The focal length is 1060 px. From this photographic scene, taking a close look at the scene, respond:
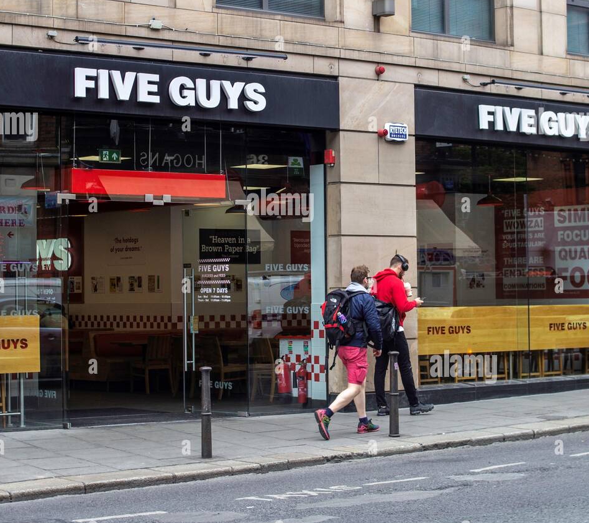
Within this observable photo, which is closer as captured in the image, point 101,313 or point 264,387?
point 264,387

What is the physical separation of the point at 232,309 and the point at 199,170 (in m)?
1.96

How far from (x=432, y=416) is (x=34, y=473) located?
6.06 metres

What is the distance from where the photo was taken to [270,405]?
1462 cm

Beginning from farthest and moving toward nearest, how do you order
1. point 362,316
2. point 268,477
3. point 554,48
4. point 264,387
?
point 554,48, point 264,387, point 362,316, point 268,477

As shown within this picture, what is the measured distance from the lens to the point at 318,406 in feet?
48.8

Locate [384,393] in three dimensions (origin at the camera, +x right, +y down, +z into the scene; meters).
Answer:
(1.19, 1.73, 13.93)

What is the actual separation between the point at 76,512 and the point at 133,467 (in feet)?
6.01

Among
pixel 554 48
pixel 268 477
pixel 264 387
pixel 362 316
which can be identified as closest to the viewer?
pixel 268 477

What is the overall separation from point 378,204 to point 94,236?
17.5ft

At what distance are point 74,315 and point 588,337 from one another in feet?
28.3

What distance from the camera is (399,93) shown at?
1522cm

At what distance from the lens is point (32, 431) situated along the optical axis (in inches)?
498

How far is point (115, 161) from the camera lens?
13239mm

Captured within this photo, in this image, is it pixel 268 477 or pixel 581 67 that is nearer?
pixel 268 477

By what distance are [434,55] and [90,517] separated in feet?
31.8

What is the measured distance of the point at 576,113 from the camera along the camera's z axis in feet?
56.7

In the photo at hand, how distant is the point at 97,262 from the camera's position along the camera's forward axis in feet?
58.6

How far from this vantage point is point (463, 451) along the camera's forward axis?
11.8 m

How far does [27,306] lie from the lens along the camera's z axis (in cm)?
1283

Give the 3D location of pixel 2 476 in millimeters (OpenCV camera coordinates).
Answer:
(-2718, 1992, 9831)

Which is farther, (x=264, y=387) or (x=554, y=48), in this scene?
(x=554, y=48)

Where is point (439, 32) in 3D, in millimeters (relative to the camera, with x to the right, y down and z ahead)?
(2233, -3529, 16196)
